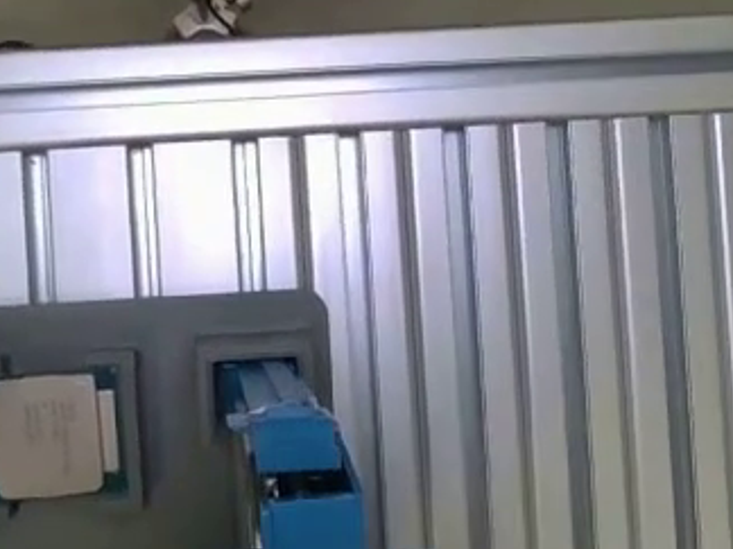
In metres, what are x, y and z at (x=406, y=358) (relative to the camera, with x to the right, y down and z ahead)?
(0.014, 0.031, 0.342)

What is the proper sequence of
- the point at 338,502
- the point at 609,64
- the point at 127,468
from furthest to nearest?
the point at 609,64 → the point at 127,468 → the point at 338,502

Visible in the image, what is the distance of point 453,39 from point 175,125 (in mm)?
111

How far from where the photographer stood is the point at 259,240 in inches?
13.12

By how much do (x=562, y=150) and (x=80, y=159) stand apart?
185 millimetres

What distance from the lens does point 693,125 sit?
35.9cm

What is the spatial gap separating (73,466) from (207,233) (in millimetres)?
96

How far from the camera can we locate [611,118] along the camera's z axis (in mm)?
355

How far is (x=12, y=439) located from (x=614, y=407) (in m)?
0.222

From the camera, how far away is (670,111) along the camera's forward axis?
14.04 inches

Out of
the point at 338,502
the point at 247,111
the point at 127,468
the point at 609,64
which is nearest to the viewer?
the point at 338,502

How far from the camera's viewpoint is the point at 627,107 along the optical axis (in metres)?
0.354

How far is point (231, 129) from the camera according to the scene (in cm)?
33.0

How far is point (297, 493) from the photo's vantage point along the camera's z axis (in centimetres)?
17.6

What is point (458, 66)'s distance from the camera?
345 mm

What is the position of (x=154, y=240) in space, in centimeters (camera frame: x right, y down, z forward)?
(-7.9, -1.3, 32.7)

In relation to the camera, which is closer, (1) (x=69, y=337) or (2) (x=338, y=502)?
(2) (x=338, y=502)

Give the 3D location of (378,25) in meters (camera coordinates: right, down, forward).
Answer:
(0.015, -0.336, 1.197)

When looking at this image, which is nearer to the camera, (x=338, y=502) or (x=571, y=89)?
(x=338, y=502)

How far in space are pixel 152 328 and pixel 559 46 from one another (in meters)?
0.188

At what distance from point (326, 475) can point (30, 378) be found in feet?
0.515

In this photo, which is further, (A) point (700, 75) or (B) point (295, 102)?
(A) point (700, 75)

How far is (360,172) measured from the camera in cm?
34.0
